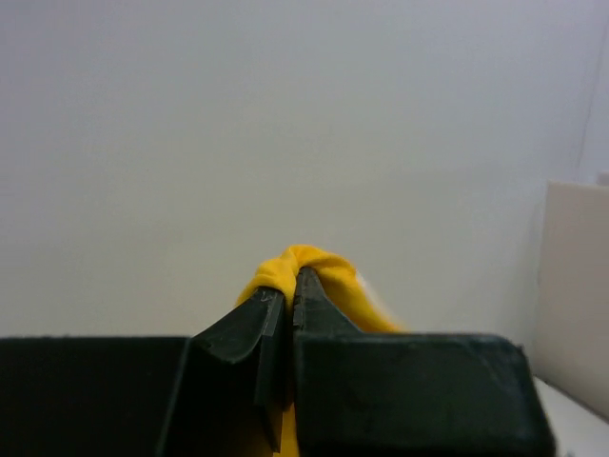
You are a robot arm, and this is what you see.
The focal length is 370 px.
Tell me how far into the scene the spot at (333, 322) sits, measured from the camera.
Answer: ~87 millimeters
Tell me how far into the scene the spot at (469, 257) sits, measured from the camera.
Answer: ~816 millimeters
From the viewpoint of this shot, is the spot at (417, 267) under 500 millimeters away? Answer yes or no.
Answer: no
How far apart are the spot at (467, 325) and the spot at (374, 224) in real space, point to point?
Answer: ~402 millimeters
